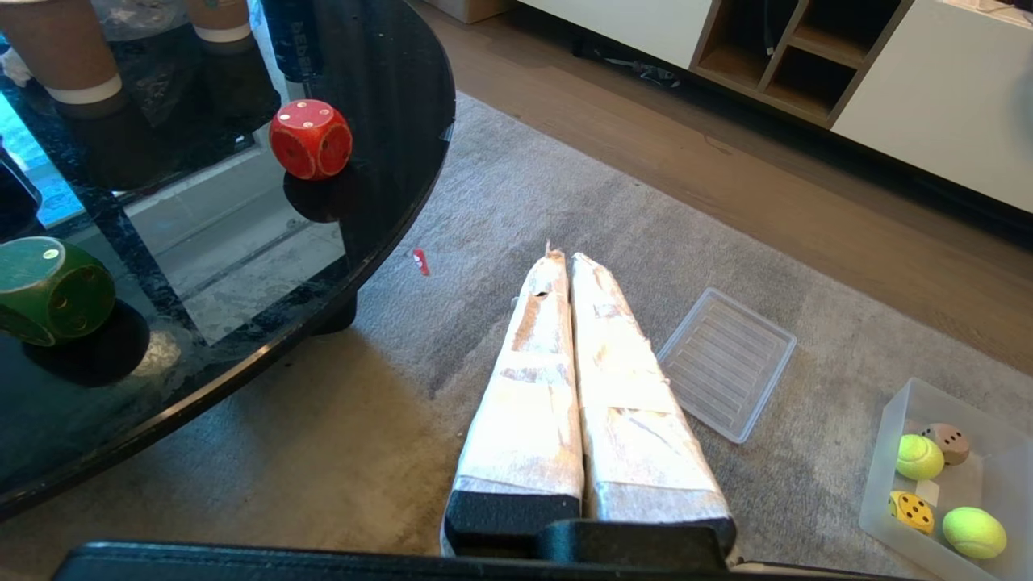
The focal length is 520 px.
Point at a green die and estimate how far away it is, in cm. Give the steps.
Pixel: (50, 289)
Edge pixels: (58, 239), (58, 344)
Span in the image = 344 - 239 = 105 px
Real span ≈ 6.2 cm
Distance = focal length × real span / span in the image = 520 × 6.2 / 105 = 30.7 cm
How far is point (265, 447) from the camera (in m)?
0.728
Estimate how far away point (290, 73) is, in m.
0.553
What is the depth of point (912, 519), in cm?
70.9
